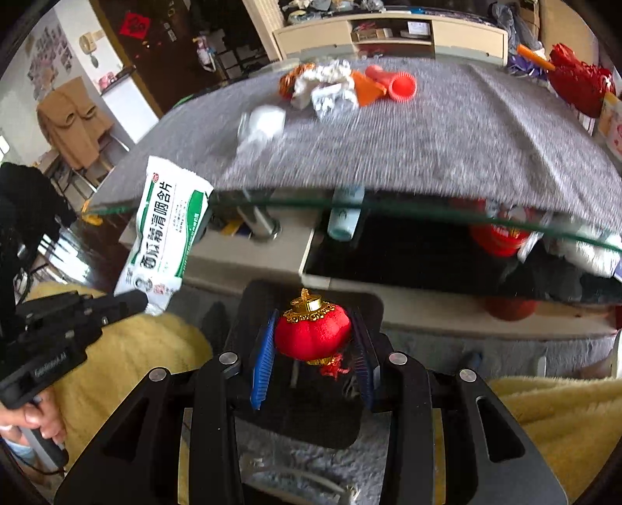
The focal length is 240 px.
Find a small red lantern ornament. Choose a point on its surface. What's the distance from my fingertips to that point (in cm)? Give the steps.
Where the fingertips would meet: at (312, 321), depth ≈ 12.9 cm
Small red lantern ornament: at (313, 336), depth ≈ 9.6 cm
Ahead = object depth − fingertip depth = 9.6 − 12.9 = -3.3 cm
Right of the fingertips ≈ 0.0 cm
Down from the fingertips ≈ -0.3 cm
Distance = √(ahead² + right² + down²) = √((-3.3)² + 0.0² + (-0.3)²) = 3.3 cm
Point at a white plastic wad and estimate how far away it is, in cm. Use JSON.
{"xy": [264, 124], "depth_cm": 20.5}
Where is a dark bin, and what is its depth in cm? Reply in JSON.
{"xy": [311, 407], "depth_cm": 23.1}
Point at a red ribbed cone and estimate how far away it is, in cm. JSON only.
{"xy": [400, 83], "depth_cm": 20.4}
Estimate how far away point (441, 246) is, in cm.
30.2
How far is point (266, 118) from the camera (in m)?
0.205
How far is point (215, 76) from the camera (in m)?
1.710
